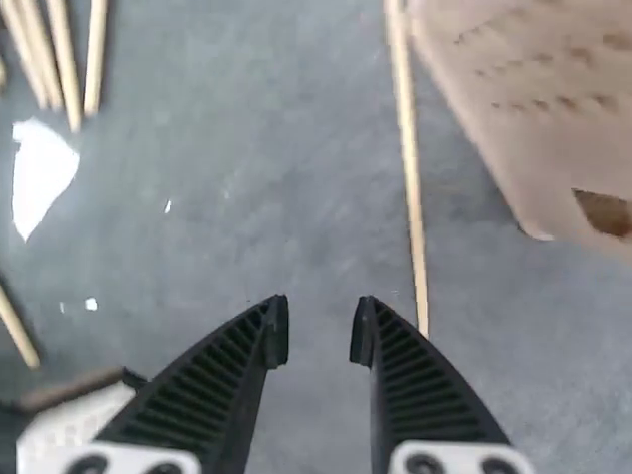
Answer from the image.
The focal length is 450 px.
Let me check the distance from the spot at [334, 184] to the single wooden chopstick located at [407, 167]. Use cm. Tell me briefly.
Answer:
Roughly 3.7 centimetres.
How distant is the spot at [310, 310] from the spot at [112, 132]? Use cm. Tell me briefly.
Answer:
It's about 12.6 centimetres.
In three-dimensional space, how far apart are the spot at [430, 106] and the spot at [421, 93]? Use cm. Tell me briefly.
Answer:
About 0.8 centimetres.
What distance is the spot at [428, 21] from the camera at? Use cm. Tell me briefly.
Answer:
About 19.6 centimetres.
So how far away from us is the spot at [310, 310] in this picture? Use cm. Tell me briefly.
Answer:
23.5 centimetres.
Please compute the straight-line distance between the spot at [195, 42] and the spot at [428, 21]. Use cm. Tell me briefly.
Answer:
Estimated: 10.2 centimetres.
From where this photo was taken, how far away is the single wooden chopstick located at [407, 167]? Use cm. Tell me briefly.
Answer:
Maybe 22.0 centimetres.
